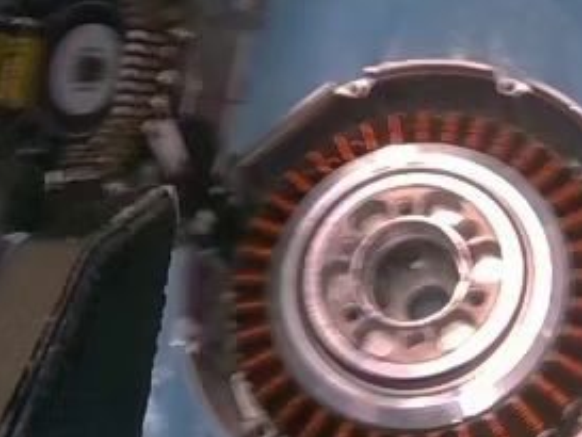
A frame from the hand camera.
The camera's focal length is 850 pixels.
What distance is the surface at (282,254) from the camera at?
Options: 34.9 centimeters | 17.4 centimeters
17.4 centimeters
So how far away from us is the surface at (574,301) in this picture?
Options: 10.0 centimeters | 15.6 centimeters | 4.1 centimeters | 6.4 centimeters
15.6 centimeters
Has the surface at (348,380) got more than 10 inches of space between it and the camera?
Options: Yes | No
No
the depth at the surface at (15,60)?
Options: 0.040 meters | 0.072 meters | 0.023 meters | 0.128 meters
0.128 meters
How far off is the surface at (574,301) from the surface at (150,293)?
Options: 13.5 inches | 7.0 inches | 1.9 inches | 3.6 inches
3.6 inches
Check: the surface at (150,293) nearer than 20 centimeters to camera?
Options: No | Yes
Yes
